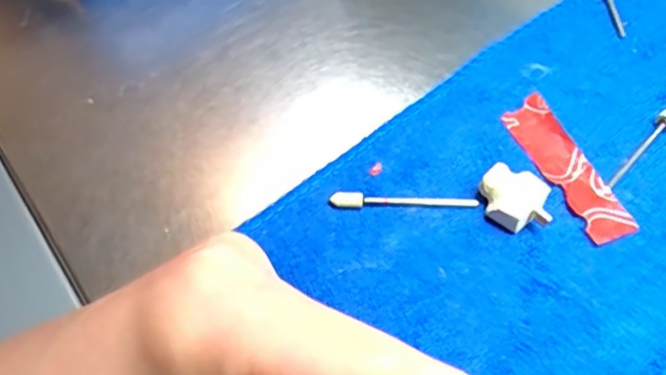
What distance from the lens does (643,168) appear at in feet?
0.700

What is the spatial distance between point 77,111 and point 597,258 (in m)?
0.199

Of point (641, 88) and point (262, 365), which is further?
point (641, 88)

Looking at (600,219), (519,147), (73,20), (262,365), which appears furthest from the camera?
(73,20)

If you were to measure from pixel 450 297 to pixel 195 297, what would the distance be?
0.101m

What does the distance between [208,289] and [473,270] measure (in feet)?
0.352

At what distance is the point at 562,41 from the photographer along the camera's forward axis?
25.3 centimetres

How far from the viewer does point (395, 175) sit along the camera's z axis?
217mm

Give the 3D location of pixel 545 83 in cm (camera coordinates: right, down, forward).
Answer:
(8.0, -3.9, 24.0)

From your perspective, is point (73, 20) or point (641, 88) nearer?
point (641, 88)

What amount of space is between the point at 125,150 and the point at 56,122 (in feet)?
0.113

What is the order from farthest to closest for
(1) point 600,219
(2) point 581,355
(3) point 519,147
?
(3) point 519,147
(1) point 600,219
(2) point 581,355

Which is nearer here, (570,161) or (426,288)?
(426,288)

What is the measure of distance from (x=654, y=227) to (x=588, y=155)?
0.033 metres

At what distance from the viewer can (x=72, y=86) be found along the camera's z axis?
256mm

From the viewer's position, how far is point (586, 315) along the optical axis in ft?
0.602

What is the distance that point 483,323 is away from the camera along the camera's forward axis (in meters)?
0.184

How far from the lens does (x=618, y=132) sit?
0.736 ft

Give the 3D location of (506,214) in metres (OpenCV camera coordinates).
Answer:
(0.053, 0.008, 0.195)

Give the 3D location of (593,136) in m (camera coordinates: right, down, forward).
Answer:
(0.091, -0.018, 0.223)

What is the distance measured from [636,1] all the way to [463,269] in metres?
0.150

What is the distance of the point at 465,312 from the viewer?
18.6 centimetres

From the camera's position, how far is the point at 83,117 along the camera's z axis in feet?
0.809
